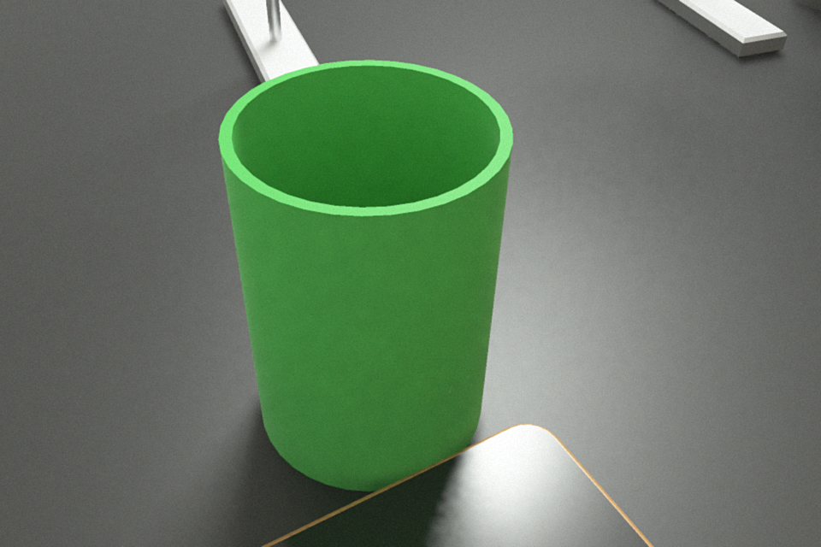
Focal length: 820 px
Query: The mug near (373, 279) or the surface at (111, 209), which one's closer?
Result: the mug near (373, 279)
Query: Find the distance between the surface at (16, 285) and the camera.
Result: 30.5 cm
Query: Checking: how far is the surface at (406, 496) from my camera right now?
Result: 23.0 cm
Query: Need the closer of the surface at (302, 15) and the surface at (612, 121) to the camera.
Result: the surface at (612, 121)
